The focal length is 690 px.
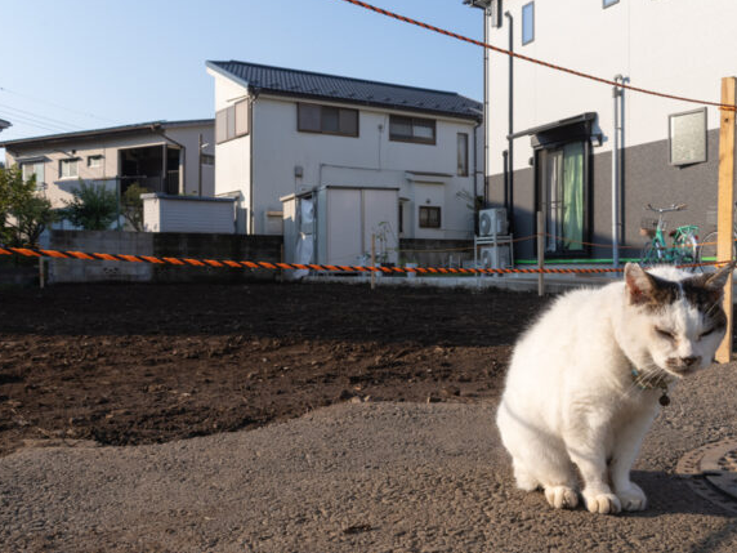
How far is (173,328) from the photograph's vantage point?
319 inches

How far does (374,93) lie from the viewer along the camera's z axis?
89.9ft

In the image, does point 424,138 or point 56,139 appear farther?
point 56,139

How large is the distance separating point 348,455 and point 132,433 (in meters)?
1.24

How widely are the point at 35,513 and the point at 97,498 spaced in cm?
22

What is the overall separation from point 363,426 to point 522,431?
132 cm

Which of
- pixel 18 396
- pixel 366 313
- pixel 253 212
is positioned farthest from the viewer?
pixel 253 212

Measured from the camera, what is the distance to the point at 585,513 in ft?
8.20

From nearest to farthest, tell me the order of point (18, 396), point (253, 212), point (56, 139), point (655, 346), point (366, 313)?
1. point (655, 346)
2. point (18, 396)
3. point (366, 313)
4. point (253, 212)
5. point (56, 139)

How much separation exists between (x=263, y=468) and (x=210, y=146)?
32.1 meters

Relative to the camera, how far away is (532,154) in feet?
56.9

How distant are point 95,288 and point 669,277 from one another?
14756mm

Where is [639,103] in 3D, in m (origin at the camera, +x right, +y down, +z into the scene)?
(5.61, -3.57, 13.98)

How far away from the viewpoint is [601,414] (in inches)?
91.8

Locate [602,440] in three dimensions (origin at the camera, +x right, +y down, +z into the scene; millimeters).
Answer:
(820, 573, 2397)

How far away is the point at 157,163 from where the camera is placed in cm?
3424

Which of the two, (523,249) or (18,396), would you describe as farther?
(523,249)

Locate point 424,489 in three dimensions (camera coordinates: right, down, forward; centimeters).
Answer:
(23, 86, 279)

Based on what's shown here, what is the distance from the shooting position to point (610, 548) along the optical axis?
7.20 ft

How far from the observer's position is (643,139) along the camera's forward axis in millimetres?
13892

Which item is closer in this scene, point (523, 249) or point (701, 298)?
point (701, 298)

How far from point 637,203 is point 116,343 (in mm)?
11066

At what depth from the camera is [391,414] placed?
3.97 m
